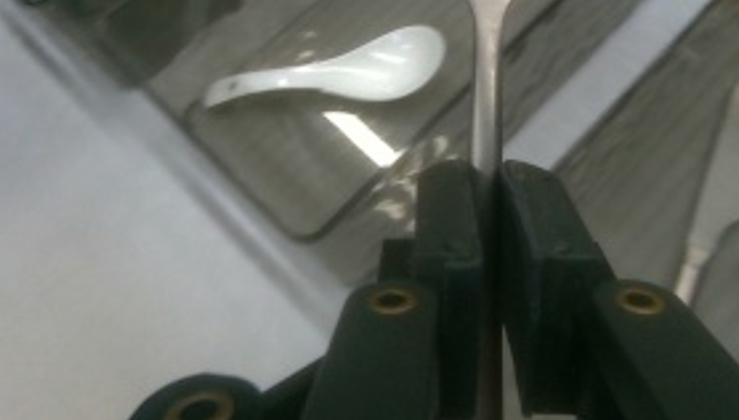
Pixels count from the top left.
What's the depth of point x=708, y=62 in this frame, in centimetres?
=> It's 27.1 cm away.
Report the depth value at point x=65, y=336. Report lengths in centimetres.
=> About 29.7 cm.
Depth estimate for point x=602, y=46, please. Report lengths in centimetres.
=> 29.0 cm, roughly.
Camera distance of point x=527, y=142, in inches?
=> 11.1 in.
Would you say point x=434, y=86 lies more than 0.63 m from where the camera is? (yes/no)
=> no
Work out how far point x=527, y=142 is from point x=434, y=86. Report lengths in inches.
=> My estimate is 2.3 in.
